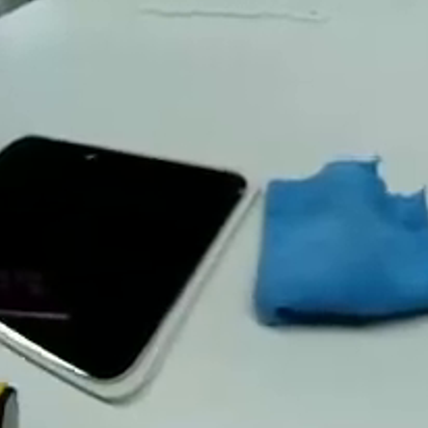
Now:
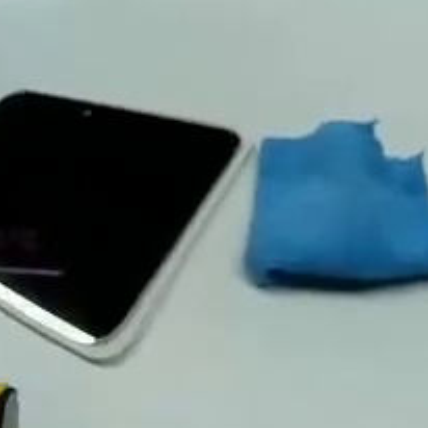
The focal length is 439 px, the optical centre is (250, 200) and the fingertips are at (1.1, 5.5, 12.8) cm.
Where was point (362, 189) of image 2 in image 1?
[365, 226]
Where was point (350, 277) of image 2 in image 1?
[355, 312]
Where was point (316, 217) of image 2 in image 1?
[322, 255]
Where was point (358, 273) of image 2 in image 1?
[363, 308]
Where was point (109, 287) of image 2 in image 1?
[118, 330]
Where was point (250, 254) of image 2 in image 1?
[258, 293]
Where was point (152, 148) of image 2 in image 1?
[159, 192]
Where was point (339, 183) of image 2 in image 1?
[344, 221]
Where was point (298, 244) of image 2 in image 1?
[305, 282]
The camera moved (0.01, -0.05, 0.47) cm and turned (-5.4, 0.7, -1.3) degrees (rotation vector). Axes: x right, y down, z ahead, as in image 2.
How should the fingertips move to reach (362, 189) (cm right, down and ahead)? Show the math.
Same point in image 1: (365, 226)
Lens distortion: small
Without the rotation = (365, 226) rotated by (5.4, -0.7, 1.3) degrees = (359, 187)
Shift in x = 359 - 362 = -3 px, too small to triangulate
Depth by eye ≈ 21.3 cm
Right of the camera = (x - centre x) · depth / focal length = (362 - 250) · 21.3 / 439 = 5.4 cm
Down from the camera = (y - centre y) · depth / focal length = (189 - 200) · 21.3 / 439 = -0.5 cm
Offset = (right, down, depth) - fingertips = (5.4, -0.5, 21.3) - (1.1, 5.5, 12.8) = (4.3, -6.0, 8.5) cm
Between the fingers? no
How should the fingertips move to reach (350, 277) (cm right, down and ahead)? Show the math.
Same point in image 1: (355, 312)
Lens distortion: small
Without the rotation = (355, 312) rotated by (5.4, -0.7, 1.3) degrees = (345, 271)
Shift in y = 271 - 277 = -6 px, too small to triangulate
Depth by eye ≈ 19.2 cm
Right of the camera = (x - centre x) · depth / focal length = (350 - 250) · 19.2 / 439 = 4.4 cm
Down from the camera = (y - centre y) · depth / focal length = (277 - 200) · 19.2 / 439 = 3.4 cm
Offset = (right, down, depth) - fingertips = (4.4, 3.4, 19.2) - (1.1, 5.5, 12.8) = (3.3, -2.1, 6.4) cm
Between the fingers? no
